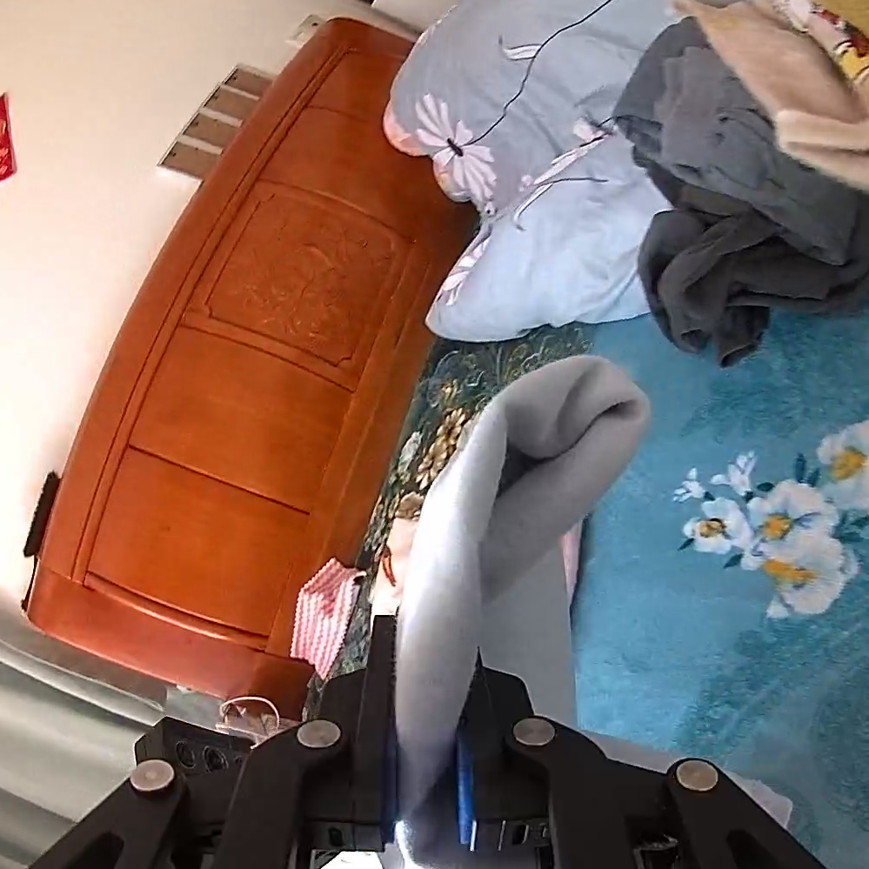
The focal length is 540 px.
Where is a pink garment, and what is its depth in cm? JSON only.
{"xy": [327, 598], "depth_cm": 102.7}
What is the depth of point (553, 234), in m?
0.548
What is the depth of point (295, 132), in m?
1.039
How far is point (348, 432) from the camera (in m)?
1.088
